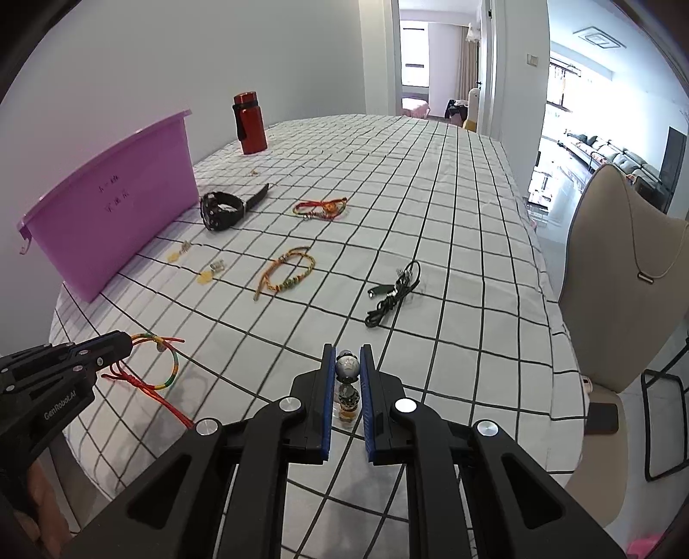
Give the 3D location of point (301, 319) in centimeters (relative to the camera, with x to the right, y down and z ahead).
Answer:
(-3.9, 2.3, 23.0)

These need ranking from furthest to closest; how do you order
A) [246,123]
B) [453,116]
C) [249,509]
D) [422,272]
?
[453,116] → [246,123] → [422,272] → [249,509]

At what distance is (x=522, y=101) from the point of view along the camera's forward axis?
124.4 centimetres

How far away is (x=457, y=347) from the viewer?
0.656 ft

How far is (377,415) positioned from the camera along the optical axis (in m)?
0.073

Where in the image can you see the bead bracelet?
(347, 370)

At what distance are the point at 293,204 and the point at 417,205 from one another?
0.185 meters

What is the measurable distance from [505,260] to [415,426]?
0.273m

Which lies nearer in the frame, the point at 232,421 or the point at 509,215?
the point at 232,421

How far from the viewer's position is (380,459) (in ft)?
0.207

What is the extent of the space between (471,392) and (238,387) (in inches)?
7.01

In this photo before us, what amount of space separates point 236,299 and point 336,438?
0.166 metres

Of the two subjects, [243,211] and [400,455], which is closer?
[400,455]

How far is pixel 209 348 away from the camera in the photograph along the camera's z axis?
0.694 ft

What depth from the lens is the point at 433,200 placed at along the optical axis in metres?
0.368

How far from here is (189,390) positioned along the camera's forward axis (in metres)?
0.183

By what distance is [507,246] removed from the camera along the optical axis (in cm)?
28.6

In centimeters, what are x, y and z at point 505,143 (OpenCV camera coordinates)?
(126.5, -118.9, 156.3)
